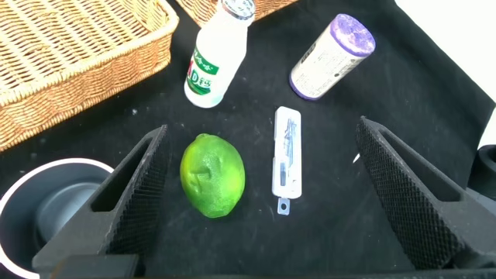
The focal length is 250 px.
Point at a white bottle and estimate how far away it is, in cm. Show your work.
Position in the image: (219, 53)
Edges: (196, 45), (243, 58)
Apparent span = sqrt((243 - 196)^2 + (58 - 45)^2) = 49 px
Physical span: about 4.8 cm
Distance from the camera = focal length * physical span / apparent span = 250 * 4.8 / 49 = 24.5 cm
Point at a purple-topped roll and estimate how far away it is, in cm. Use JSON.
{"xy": [343, 46], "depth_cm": 30.4}
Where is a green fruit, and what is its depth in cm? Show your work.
Position in the image: (212, 167)
Edges: (185, 151), (239, 198)
Apparent span = sqrt((239 - 185)^2 + (198 - 151)^2) = 72 px
Physical span: about 7.1 cm
Distance from the camera = focal length * physical span / apparent span = 250 * 7.1 / 72 = 24.7 cm
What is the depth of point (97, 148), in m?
0.259
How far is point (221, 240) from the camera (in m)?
0.267
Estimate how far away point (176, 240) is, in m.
0.252
